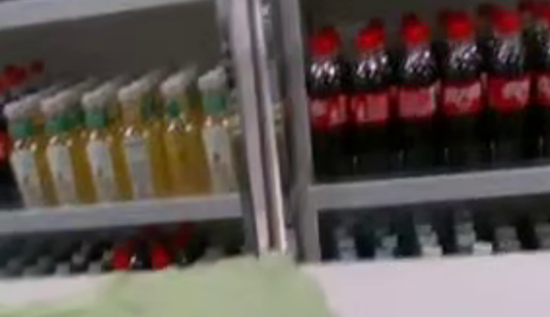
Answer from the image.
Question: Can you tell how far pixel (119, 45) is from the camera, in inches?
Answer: 55.8 inches

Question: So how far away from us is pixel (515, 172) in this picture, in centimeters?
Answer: 100.6 centimeters

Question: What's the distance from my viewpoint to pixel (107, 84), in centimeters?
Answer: 120.7 centimeters

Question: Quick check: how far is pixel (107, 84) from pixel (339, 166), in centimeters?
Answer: 45.8 centimeters

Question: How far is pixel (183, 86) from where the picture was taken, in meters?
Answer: 1.113 meters

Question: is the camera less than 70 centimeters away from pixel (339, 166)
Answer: no

